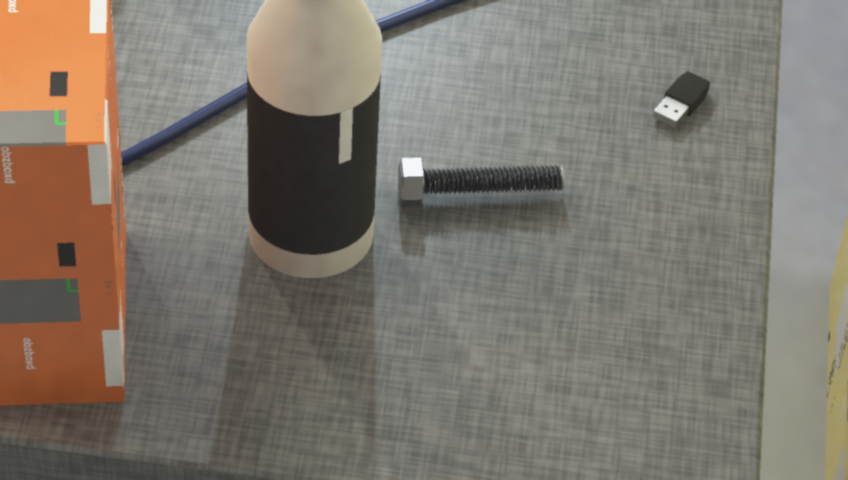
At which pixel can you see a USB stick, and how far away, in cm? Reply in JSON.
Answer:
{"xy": [682, 98], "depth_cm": 112.1}

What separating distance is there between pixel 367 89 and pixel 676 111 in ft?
0.640

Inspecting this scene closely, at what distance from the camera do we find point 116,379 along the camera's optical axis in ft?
3.232

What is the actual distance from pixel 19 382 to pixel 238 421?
89 millimetres

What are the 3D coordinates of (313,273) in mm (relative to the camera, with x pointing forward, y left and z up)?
(1045, 47, -14)

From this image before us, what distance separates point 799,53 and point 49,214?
1.662 m

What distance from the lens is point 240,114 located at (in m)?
1.112

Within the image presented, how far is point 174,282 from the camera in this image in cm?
104.2

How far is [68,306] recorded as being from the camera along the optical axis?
37.41 inches

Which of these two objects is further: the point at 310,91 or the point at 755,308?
the point at 755,308

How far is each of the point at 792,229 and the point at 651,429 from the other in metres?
1.341

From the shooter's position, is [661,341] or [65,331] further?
[661,341]

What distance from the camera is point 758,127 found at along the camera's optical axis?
112.2cm

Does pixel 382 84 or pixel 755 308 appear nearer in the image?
pixel 755 308

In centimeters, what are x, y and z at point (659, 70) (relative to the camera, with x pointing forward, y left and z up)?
(114.5, -11.0, 7.9)

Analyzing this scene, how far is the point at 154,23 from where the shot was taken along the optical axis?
1.150 metres

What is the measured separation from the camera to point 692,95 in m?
1.123

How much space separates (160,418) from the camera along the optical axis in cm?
99.2
